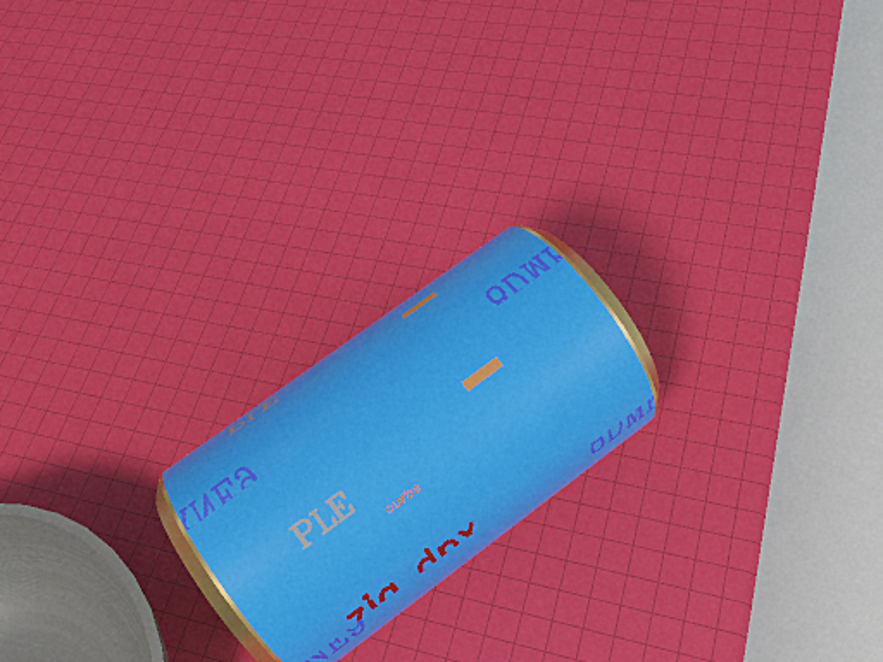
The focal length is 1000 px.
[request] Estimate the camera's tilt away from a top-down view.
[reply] 30 degrees.
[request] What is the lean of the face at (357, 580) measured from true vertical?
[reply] 33 degrees.
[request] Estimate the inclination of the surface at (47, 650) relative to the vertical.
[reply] 90 degrees.
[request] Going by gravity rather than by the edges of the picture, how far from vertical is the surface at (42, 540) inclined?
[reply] 27 degrees.
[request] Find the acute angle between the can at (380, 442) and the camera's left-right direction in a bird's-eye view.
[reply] 36 degrees.
